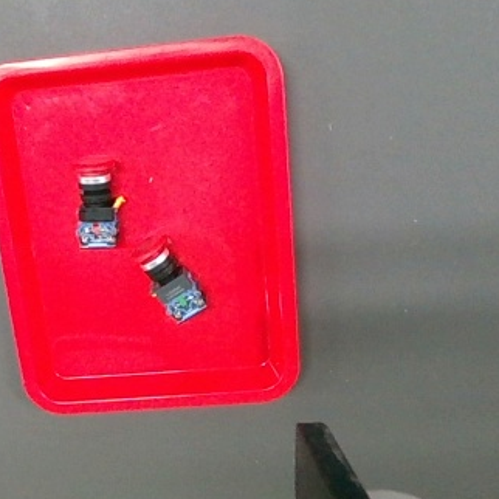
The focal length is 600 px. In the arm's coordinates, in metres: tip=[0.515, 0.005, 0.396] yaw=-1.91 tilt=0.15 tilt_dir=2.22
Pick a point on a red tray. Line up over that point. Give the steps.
Red tray: at (189, 118)
Where the gripper would land: (185, 213)
Gap right in the image ≈ 0.005 m
Gap up in the image ≈ 0.086 m
Image right, in the arm's axes = (cos(yaw), sin(yaw)) = (cos(-1.91), sin(-1.91)) = (-0.333, -0.943)
Image up, in the arm's axes = (-sin(yaw), cos(yaw)) = (0.943, -0.333)
Move = gap right × image right + gap up × image up = 0.005 × (-0.333, -0.943) + 0.086 × (0.943, -0.333) = (0.079, -0.033) m
Target = tip + move = (0.515, 0.005) + (0.079, -0.033) = (0.594, -0.028) m
Length of the move = √(0.079² + (-0.033)²) = 0.086 m
Lined up to begin with (within 0.02 m)? 0.086 ≥ 0.02, so no
